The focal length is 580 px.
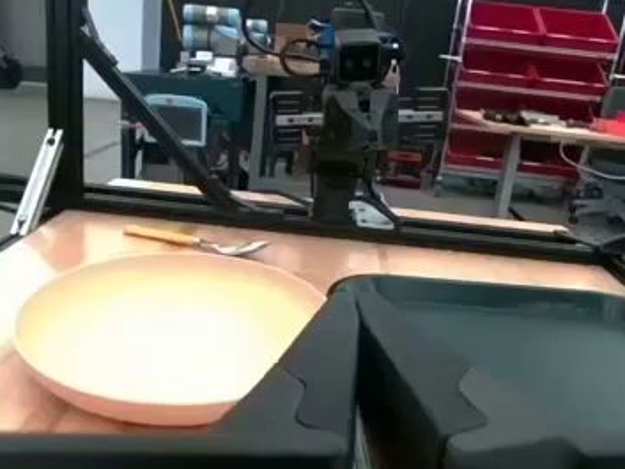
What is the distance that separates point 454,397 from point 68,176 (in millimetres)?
745

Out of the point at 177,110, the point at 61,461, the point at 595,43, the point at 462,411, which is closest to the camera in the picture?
the point at 61,461

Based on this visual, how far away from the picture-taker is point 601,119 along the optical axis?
3.088 metres

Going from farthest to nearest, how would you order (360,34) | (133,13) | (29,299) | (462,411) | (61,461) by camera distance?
(133,13) → (360,34) → (29,299) → (462,411) → (61,461)

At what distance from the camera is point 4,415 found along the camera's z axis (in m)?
0.354

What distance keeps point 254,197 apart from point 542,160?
3.302m

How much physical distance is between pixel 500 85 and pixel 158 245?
11.162ft

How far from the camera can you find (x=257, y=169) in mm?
2890

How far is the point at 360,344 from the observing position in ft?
0.281

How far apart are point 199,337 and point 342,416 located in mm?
426

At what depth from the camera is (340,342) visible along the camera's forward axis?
83 millimetres

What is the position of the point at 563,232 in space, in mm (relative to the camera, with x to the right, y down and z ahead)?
(352, -3, 815)

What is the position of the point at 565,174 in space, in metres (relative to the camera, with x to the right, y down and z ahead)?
(1.610, -0.386, 3.688)

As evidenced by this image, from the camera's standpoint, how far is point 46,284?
0.466 metres

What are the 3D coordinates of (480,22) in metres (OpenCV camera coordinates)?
(1.075, -1.363, 3.658)

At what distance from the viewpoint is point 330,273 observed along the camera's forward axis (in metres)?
0.632

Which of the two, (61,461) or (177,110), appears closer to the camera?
(61,461)

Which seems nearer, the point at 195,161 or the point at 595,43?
the point at 195,161

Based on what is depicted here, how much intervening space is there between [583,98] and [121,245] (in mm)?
3578

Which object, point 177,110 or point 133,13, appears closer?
point 177,110

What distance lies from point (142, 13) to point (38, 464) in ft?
16.375

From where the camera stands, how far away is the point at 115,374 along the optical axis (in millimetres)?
408

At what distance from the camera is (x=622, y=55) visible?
372.2cm
